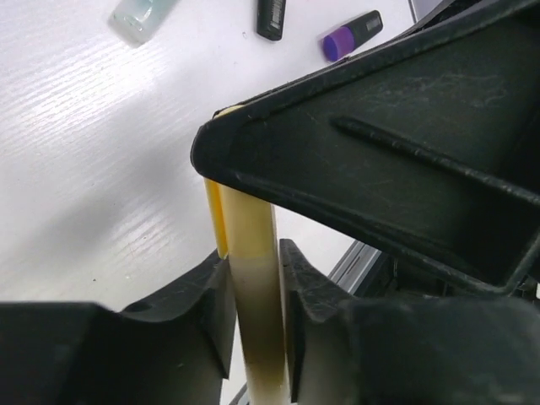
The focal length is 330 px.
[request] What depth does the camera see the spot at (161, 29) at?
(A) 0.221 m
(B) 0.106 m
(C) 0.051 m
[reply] A
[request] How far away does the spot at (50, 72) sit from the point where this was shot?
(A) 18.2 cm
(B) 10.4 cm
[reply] A
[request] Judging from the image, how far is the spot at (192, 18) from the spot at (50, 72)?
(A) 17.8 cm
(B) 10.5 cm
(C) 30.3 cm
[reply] B
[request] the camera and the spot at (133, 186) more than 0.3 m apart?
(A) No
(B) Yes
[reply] A
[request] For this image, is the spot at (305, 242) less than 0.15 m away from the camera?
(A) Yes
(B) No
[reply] B
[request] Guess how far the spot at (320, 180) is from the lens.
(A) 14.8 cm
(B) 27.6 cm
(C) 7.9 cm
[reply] C
